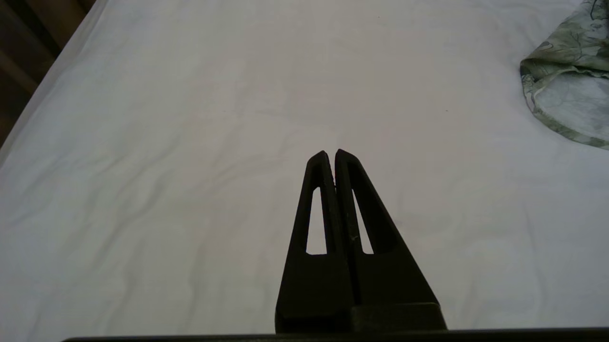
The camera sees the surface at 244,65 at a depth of 16 in.
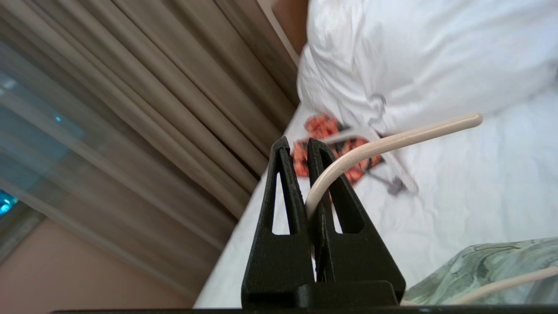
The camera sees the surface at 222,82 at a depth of 69 in.
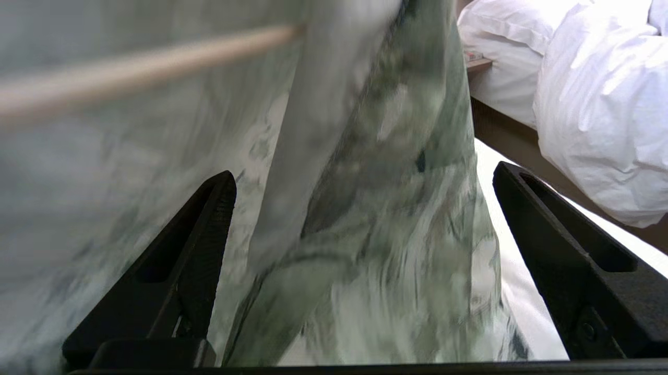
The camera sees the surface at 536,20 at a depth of 40 in.
